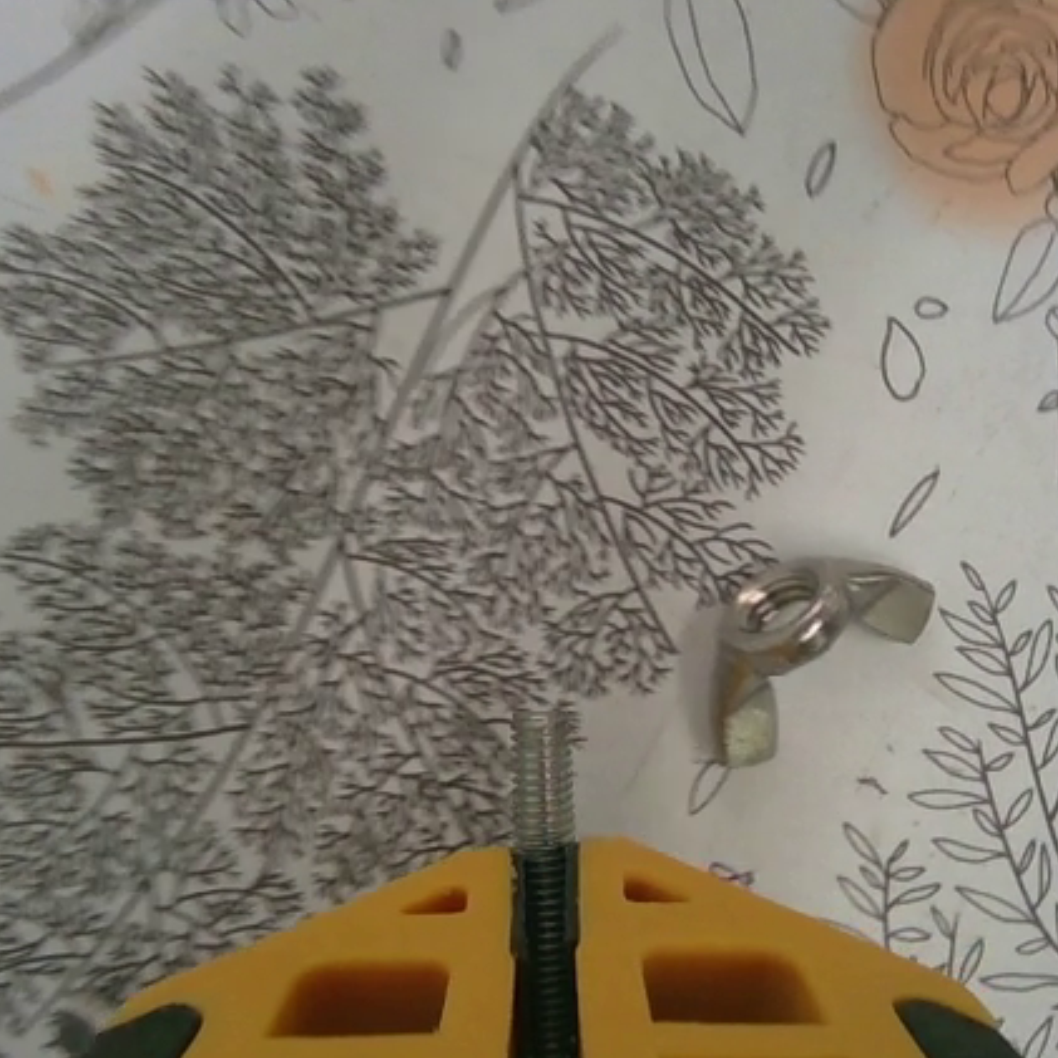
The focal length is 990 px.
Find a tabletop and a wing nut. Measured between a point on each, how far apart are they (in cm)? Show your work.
Tabletop: at (109, 179), depth ≈ 10.8 cm
Wing nut: at (810, 639), depth ≈ 10.2 cm
Offset across the image ≈ 9.0 cm
Depth offset = 10.8 - 10.2 = 0.6 cm
Distance = √(offset across the image² + depth offset²) = √(9.0² + 0.6²) = 9.0 cm
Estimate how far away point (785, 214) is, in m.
0.106
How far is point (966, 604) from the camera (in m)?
0.105
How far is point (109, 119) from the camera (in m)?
0.108
